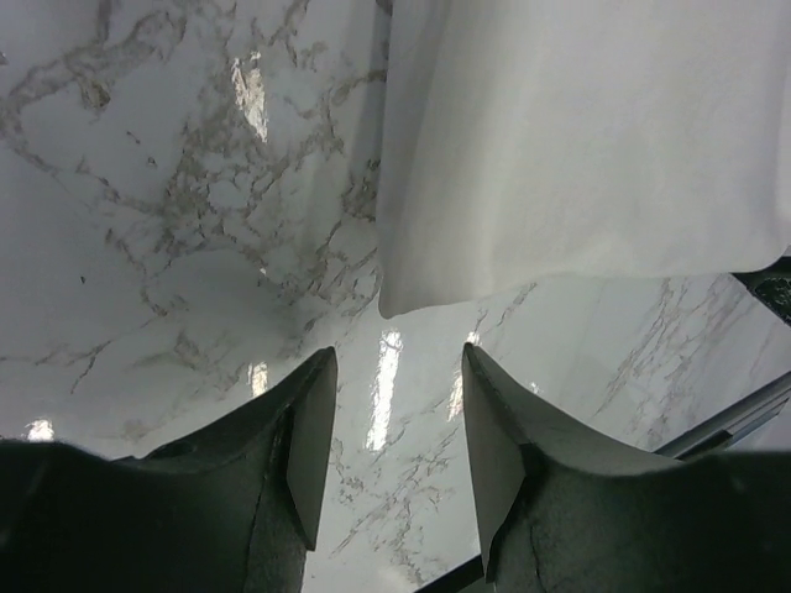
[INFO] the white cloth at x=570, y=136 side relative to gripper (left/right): Right
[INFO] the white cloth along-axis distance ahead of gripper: 4.9 centimeters
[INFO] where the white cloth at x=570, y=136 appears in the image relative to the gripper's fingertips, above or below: Above
